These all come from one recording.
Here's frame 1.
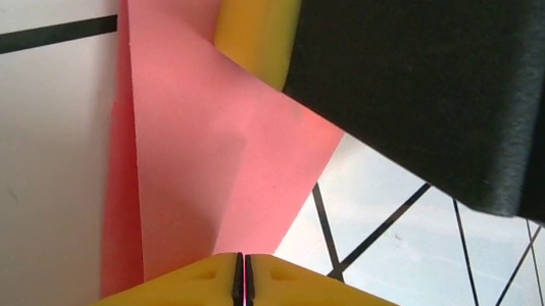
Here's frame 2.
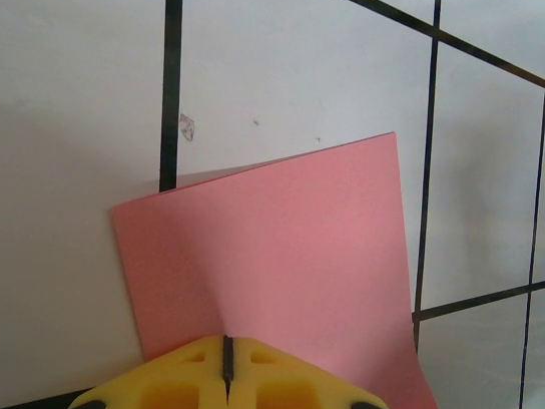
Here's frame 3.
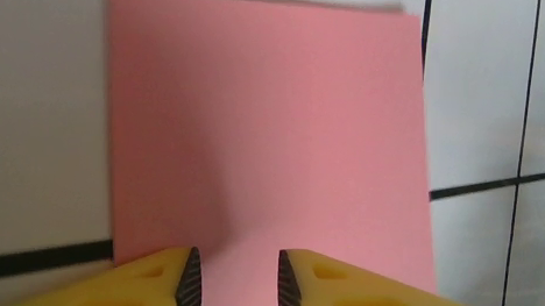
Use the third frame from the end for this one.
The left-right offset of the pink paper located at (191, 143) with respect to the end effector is 0.6 inches to the left.
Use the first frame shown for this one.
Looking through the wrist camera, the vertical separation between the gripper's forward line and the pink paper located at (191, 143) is 0.8 inches up.
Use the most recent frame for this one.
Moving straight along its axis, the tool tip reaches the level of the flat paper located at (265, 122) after 0.9 inches.
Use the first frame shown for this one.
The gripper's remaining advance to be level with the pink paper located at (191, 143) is 1.0 inches.
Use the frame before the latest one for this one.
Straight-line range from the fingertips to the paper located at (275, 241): 1.2 inches.
